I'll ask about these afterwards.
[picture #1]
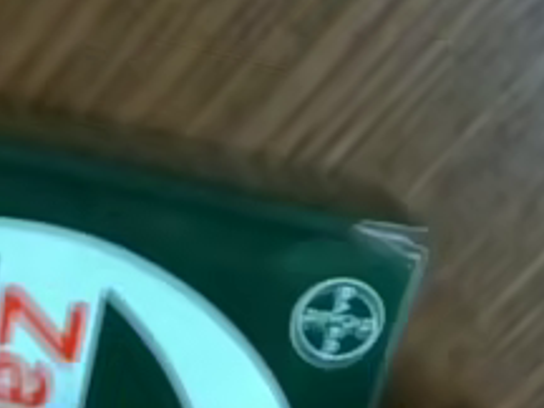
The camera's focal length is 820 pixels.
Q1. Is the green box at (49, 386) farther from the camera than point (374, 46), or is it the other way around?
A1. Point (374, 46).

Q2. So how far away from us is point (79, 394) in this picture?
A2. About 72mm.

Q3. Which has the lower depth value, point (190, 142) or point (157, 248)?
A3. Point (157, 248).

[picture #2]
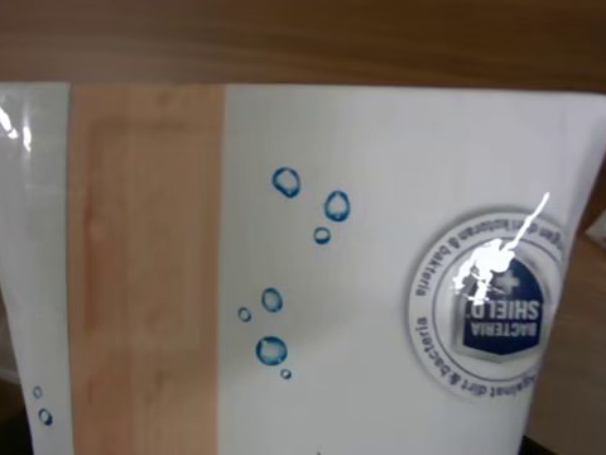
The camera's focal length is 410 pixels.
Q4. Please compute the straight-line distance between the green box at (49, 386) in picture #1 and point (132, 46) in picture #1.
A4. About 40mm.

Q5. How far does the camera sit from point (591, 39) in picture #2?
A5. About 278mm.

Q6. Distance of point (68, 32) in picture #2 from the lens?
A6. About 333mm.

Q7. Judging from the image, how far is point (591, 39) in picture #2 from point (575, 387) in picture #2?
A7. About 216mm.

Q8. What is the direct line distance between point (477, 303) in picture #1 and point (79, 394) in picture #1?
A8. About 50mm.

